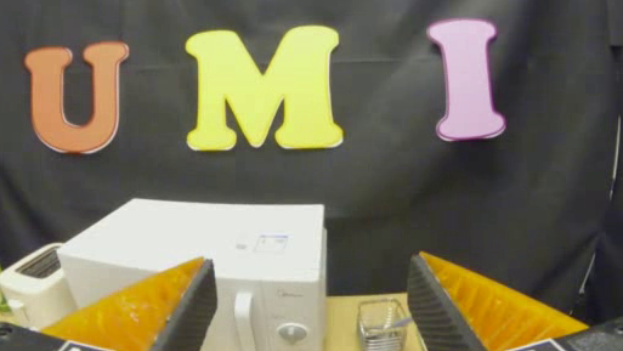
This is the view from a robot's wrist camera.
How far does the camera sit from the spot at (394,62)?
80.0 cm
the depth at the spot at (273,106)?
83.0 cm
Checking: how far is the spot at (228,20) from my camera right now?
78.0 cm
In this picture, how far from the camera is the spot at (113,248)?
52.8 cm
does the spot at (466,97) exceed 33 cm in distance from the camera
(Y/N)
Y
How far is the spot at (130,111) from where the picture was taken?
77.9 cm
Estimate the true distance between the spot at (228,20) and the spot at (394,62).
38.4 cm
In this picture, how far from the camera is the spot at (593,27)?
72.8 cm
